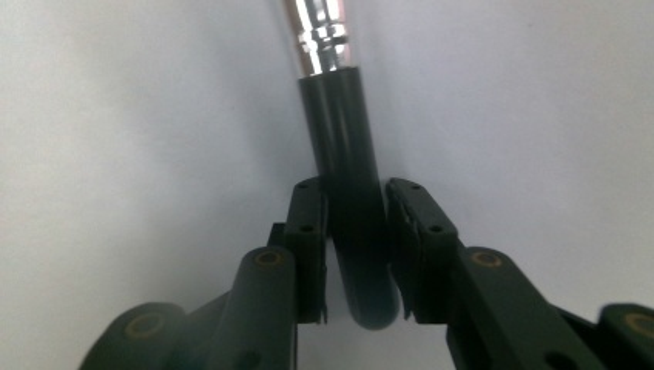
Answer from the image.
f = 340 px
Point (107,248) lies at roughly 114mm from the camera.
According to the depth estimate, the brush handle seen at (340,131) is 78mm from the camera.
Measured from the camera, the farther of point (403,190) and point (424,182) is point (424,182).
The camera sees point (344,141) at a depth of 79mm.
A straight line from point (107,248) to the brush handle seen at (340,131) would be 93mm long.
